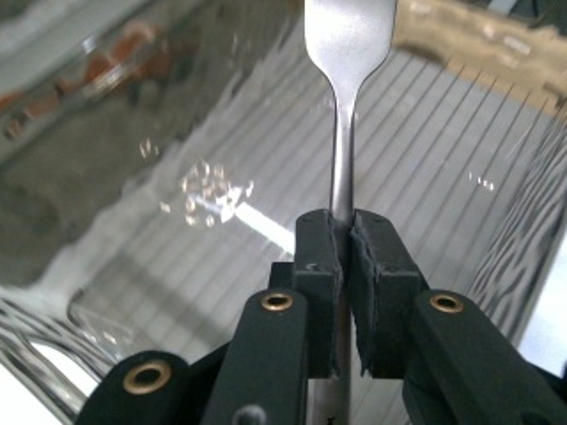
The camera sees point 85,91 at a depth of 0.244 meters.
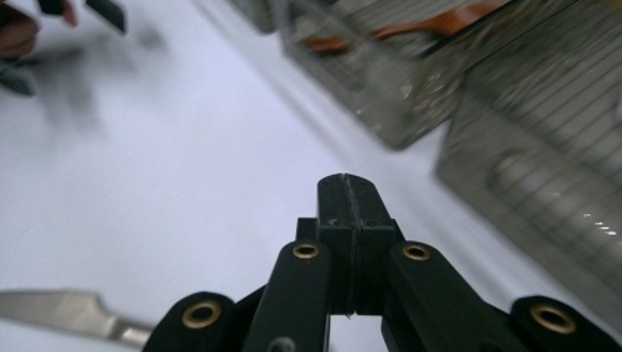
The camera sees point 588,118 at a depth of 0.209 meters.
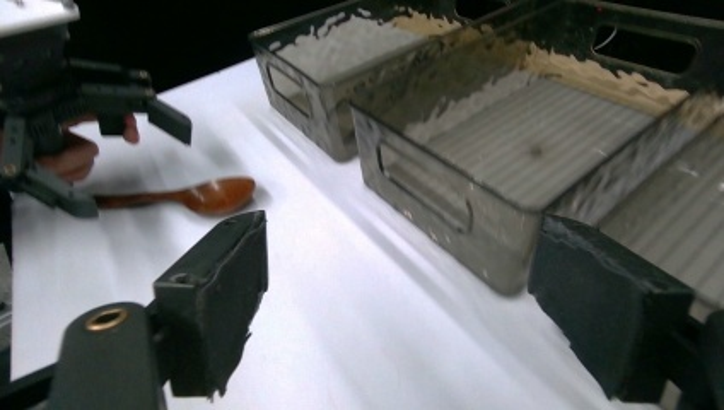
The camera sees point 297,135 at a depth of 0.377 meters.
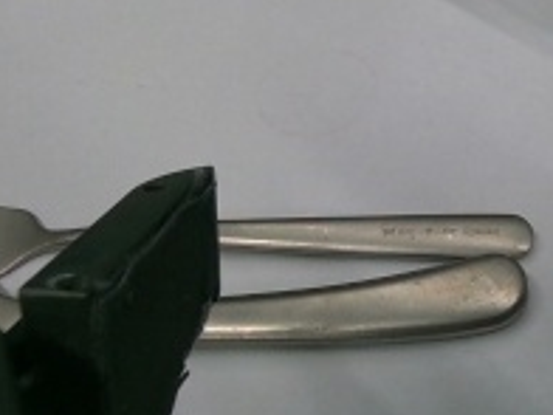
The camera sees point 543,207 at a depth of 0.152 meters.
